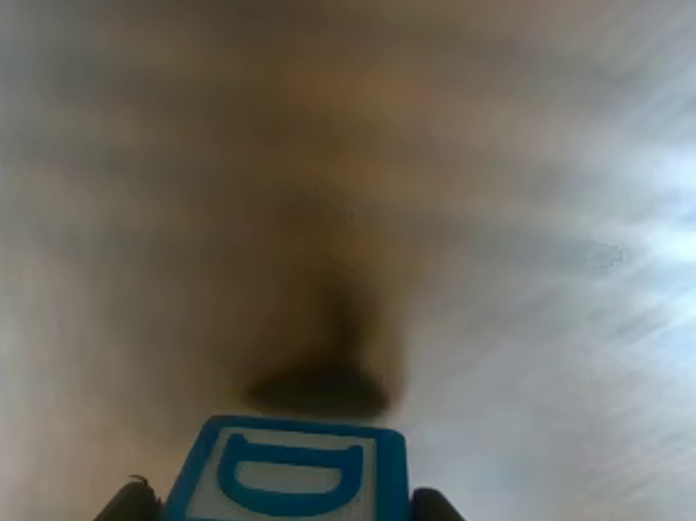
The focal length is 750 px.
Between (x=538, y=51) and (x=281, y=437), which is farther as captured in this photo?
(x=281, y=437)

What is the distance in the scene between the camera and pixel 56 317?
10.7 cm

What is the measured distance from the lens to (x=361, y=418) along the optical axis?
0.117 meters

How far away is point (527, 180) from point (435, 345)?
29 millimetres

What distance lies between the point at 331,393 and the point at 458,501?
3.5 centimetres

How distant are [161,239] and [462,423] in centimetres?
5.4

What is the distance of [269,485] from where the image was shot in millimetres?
86

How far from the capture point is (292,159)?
0.278 ft

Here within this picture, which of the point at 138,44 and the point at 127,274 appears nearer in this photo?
the point at 138,44

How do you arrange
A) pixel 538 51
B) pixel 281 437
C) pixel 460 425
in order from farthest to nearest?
pixel 460 425, pixel 281 437, pixel 538 51

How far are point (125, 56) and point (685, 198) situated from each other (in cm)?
6.2

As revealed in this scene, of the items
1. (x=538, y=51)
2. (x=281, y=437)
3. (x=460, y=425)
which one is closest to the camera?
(x=538, y=51)

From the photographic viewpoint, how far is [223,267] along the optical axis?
0.097 metres

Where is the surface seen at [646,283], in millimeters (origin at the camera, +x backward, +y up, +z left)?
(-93, -3, -36)

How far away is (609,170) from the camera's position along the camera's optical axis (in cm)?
8.3

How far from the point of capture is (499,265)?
0.093m

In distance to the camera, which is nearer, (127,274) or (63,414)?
(127,274)

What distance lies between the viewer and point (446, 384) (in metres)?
0.109

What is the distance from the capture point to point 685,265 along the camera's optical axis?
0.091 meters

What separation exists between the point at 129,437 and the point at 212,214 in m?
0.056

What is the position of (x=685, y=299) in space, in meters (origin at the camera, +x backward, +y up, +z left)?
(-0.094, -0.005, -0.041)

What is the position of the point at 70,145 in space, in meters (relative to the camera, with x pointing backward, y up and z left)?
(-0.086, 0.014, 0.033)

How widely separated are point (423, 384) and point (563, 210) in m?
0.036
